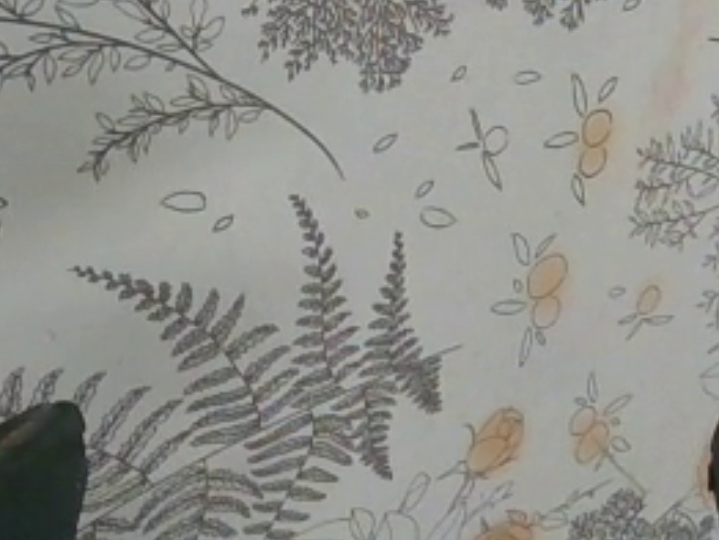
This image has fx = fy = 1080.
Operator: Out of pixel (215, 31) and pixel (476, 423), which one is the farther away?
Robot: pixel (476, 423)
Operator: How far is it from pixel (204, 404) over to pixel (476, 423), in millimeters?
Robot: about 78 millimeters
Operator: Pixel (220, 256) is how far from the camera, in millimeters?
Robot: about 200 millimeters
